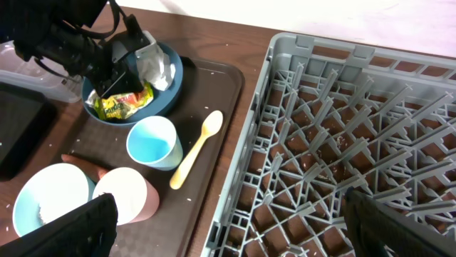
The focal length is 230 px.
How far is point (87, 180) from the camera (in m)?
0.370
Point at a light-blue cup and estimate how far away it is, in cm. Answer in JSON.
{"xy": [154, 146], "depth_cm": 39.2}
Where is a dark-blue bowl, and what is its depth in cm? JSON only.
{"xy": [165, 97], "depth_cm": 46.0}
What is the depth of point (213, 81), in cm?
48.4
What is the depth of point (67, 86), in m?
0.452
